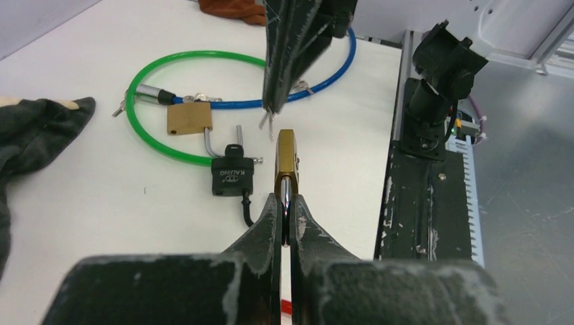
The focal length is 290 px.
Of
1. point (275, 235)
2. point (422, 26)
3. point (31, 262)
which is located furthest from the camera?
point (422, 26)

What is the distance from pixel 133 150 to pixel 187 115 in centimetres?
9.4

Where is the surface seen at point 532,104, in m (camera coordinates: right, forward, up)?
(0.468, 0.562, 0.114)

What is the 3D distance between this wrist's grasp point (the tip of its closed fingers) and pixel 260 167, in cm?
27.9

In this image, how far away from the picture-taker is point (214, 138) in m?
0.450

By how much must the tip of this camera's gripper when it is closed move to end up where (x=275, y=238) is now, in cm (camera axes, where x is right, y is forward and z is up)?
(-0.3, -5.9, -0.5)

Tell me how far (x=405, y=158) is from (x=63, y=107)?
51.6 cm

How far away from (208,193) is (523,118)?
0.573 metres

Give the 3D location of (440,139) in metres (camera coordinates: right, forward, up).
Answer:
(0.243, 0.473, 0.039)

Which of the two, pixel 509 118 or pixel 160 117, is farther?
pixel 509 118

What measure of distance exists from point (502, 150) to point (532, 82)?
253 mm

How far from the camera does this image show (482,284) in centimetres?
3.3

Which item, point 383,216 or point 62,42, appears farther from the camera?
point 62,42

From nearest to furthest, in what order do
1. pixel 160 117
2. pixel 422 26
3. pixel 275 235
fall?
pixel 275 235
pixel 160 117
pixel 422 26

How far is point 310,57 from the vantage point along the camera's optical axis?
221 millimetres

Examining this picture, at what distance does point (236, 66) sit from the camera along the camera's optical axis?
0.567 metres

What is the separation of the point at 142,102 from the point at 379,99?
0.415 m

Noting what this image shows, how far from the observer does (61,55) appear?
54.7cm

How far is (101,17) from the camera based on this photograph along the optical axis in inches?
25.11

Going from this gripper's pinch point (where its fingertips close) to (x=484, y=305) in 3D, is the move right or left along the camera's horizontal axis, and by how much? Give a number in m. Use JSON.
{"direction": "right", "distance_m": 0.023}

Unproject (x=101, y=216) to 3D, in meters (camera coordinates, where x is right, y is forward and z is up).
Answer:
(-0.236, 0.360, -0.066)

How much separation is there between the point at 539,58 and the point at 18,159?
0.965 meters

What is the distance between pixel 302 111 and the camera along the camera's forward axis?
50.3 centimetres

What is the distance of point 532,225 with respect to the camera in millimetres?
397

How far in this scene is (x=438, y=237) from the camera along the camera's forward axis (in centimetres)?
37.4

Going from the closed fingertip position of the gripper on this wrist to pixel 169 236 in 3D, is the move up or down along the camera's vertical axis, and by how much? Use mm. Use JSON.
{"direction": "down", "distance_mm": 70}

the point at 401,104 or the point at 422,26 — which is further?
the point at 422,26
